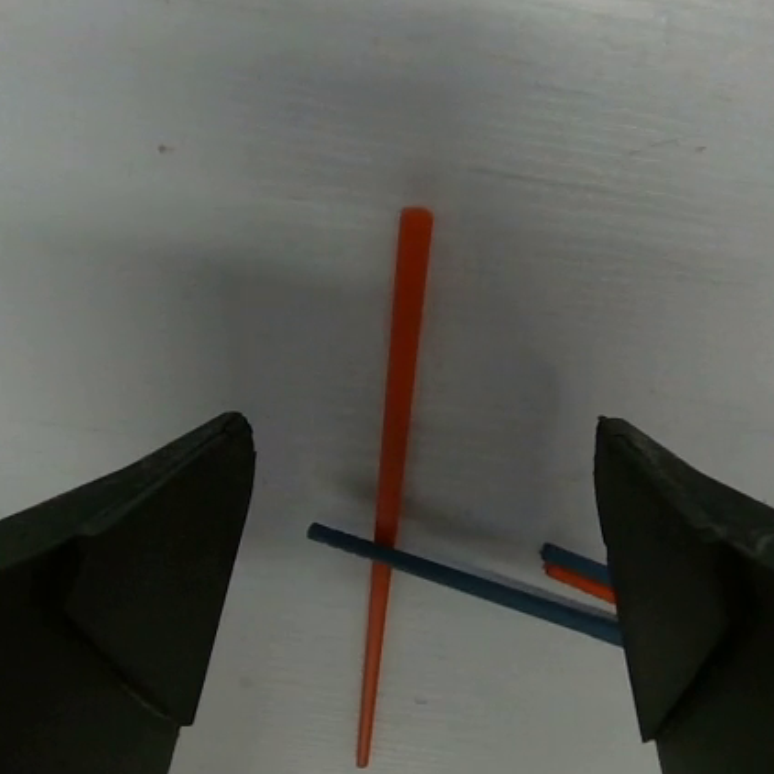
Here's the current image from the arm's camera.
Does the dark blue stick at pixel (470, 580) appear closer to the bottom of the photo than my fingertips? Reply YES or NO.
YES

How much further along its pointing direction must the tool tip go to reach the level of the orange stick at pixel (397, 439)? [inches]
0.6 in

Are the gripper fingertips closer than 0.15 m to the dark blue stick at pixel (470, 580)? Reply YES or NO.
YES

